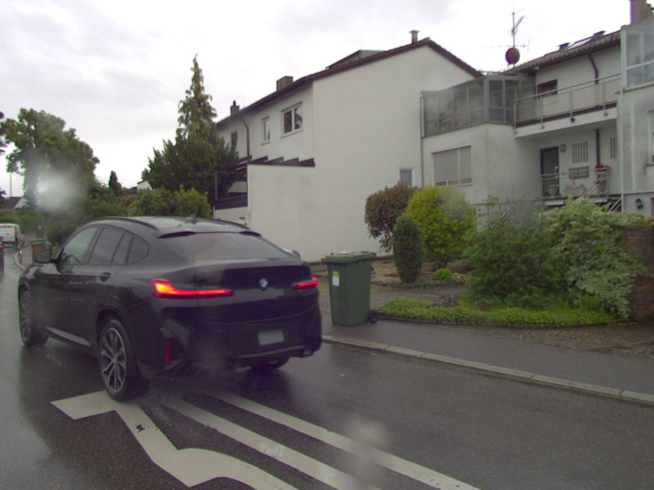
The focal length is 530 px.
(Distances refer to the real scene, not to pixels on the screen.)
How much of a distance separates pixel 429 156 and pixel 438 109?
2.08 metres

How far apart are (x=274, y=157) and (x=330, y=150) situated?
3643mm

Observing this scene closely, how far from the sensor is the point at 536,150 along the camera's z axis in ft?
78.5

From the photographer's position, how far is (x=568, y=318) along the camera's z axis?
828 centimetres

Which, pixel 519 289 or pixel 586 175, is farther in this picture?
pixel 586 175

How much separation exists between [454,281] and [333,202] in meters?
9.43

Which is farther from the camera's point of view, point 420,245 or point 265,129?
point 265,129

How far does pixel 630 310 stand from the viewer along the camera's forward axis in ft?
28.5

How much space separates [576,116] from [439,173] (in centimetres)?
587

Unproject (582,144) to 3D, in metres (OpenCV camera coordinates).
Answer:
(10.00, -3.94, 22.46)

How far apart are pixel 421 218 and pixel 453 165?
951 centimetres

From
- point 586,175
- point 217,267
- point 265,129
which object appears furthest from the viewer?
point 265,129

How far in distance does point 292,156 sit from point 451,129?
25.9ft

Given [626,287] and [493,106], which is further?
[493,106]

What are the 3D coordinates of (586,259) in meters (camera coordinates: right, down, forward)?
(4.15, 0.21, 9.26)

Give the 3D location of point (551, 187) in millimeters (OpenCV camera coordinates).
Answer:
(8584, -2193, 21891)

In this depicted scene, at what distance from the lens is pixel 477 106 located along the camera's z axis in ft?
87.5

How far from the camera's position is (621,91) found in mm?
17860

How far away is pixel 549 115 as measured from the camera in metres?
21.7

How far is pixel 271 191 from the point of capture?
2100 centimetres

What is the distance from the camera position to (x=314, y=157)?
22154 mm

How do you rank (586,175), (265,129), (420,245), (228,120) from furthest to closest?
(228,120) > (265,129) > (586,175) > (420,245)

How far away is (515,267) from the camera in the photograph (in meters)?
9.20
